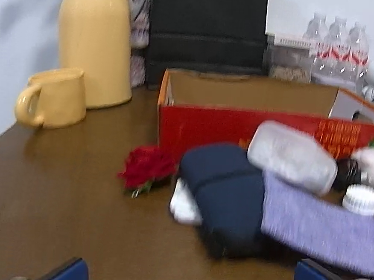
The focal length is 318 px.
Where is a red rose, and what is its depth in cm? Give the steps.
Location: (148, 168)
Opposite edges: (122, 180), (168, 153)
Apparent size = sqrt((168 - 122)**2 + (180 - 153)**2) = 53 px
True size ~ 5.1 cm
Depth = focal length * true size / apparent size = 318 * 5.1 / 53 = 30.6 cm
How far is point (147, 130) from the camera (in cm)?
46.4
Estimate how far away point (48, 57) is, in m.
0.742
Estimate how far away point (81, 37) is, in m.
0.481
